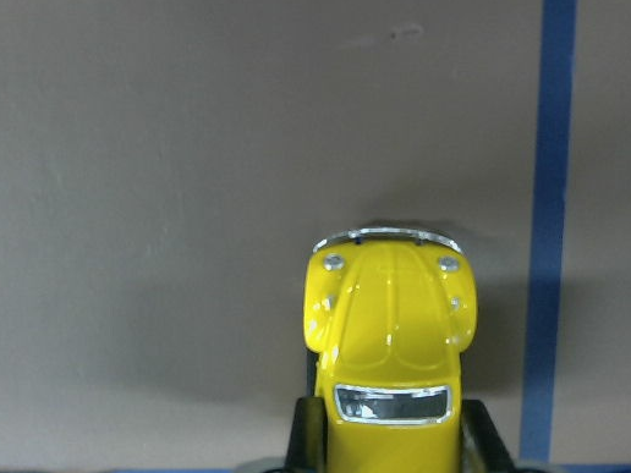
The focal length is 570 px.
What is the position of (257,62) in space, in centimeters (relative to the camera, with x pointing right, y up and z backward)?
(-1.7, 5.0, -16.3)

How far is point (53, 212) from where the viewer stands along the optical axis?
0.17 metres

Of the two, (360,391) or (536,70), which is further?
(536,70)

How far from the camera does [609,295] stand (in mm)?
173

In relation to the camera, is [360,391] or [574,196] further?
[574,196]

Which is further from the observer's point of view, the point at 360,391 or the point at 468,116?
the point at 468,116

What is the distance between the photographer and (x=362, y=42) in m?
0.16

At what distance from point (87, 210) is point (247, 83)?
0.197 ft

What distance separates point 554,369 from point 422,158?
0.262ft

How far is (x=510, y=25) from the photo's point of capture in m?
0.16

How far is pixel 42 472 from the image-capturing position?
7.13 inches

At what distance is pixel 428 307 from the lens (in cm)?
14.6

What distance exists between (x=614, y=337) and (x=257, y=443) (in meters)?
0.12

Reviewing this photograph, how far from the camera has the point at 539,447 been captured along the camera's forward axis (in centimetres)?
18.0

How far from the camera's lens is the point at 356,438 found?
13.9 centimetres

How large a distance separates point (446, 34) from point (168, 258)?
0.10 metres

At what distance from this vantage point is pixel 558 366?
17.6 cm

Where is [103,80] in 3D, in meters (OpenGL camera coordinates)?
(-0.060, 0.045, -0.164)

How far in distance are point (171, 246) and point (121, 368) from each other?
0.04 metres

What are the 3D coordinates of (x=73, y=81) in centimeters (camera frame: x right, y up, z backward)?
(-6.9, 4.4, -16.4)

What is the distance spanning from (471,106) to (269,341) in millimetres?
93
